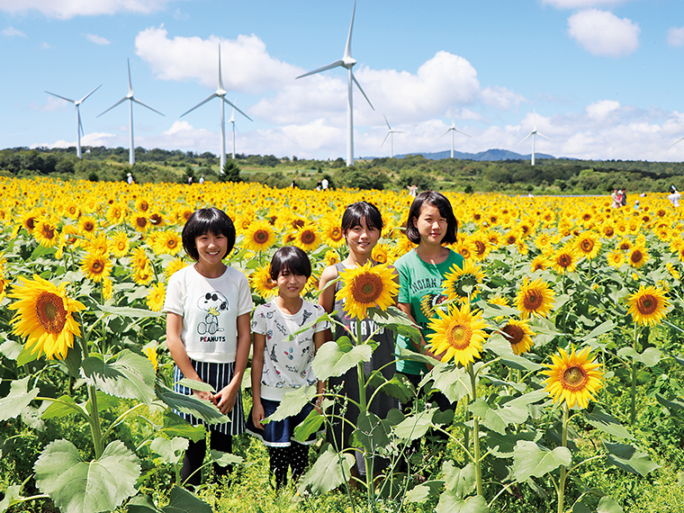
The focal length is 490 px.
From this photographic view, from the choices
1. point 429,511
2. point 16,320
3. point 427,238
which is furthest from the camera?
point 427,238

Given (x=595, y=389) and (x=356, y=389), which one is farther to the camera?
(x=356, y=389)

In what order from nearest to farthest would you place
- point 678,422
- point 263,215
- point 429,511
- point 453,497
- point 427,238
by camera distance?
point 453,497
point 429,511
point 427,238
point 678,422
point 263,215

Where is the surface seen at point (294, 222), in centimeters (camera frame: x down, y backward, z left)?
(-43, -633, 61)

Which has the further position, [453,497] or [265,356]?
[265,356]

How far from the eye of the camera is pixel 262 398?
336cm

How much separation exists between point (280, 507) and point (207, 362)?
999 millimetres

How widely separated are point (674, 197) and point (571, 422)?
19536 mm

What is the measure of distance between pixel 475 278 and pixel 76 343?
1.99 metres

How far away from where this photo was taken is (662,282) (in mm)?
5344

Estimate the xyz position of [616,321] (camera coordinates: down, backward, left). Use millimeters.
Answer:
(803, -6066, -3374)

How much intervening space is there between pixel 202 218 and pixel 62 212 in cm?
588

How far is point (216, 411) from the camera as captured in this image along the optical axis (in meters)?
1.94

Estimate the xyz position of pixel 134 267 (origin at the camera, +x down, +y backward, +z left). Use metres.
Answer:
(0.12, -5.15, 2.17)

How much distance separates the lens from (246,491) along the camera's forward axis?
3248mm

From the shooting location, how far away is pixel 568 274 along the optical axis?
5539 millimetres

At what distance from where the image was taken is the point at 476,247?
4.76 meters

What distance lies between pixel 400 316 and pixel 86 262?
381 cm

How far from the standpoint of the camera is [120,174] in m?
34.1

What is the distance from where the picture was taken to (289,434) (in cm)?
330

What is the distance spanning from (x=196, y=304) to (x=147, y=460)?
4.42 feet

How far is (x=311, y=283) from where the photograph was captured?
437 cm
